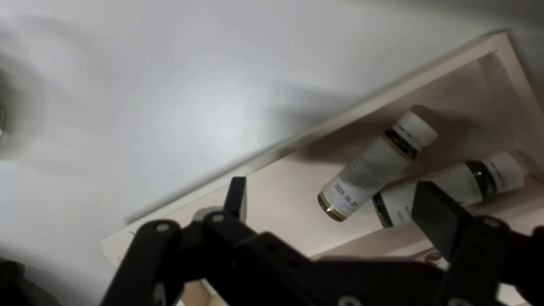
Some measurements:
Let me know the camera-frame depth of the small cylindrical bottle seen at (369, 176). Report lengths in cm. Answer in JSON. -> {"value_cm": 18.8}
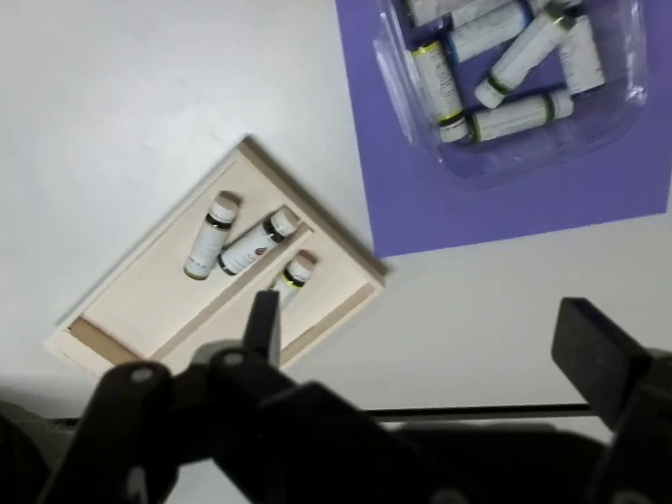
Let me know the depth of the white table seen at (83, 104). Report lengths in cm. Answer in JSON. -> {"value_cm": 41.6}
